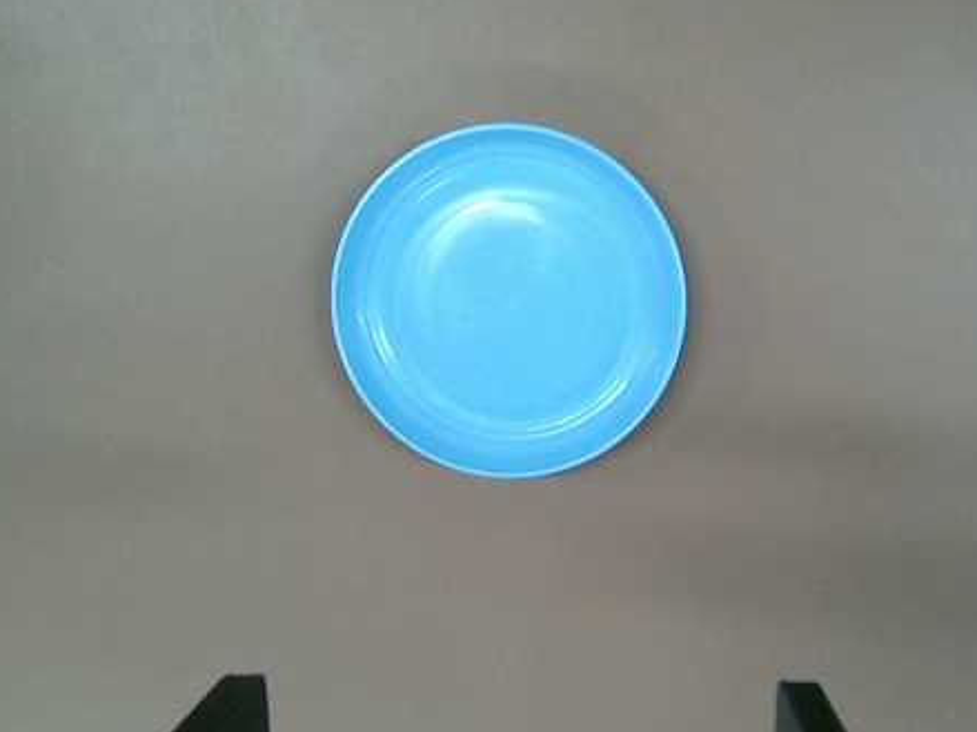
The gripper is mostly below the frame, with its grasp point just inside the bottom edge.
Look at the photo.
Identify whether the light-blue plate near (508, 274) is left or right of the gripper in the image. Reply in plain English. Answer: To center on the light-blue plate near (508, 274), the arm must translate left.
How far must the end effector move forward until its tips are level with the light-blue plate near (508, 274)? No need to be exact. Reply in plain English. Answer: Ignoring sideways offset, the light-blue plate near (508, 274) is ahead of the fingertips along the tool axis by 0.34 m.
